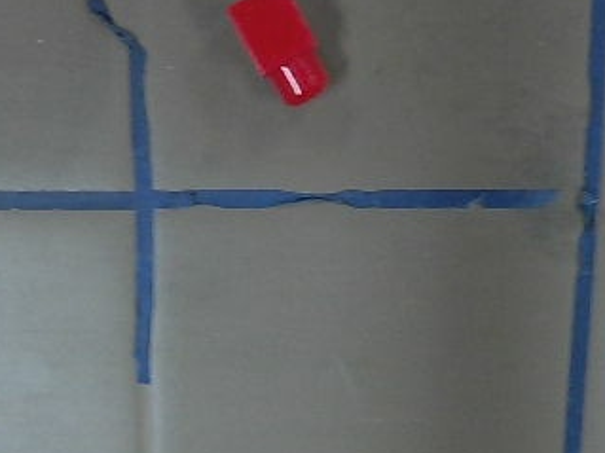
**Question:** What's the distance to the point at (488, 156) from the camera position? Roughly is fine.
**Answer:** 47 centimeters

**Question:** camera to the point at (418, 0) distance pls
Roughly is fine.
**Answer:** 46 centimeters

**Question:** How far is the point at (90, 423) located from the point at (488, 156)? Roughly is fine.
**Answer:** 26 centimeters

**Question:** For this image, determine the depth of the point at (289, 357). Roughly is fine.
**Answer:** 48 centimeters

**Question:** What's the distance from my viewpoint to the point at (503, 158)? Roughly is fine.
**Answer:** 47 centimeters

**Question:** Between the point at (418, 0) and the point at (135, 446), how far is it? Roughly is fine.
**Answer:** 28 centimeters

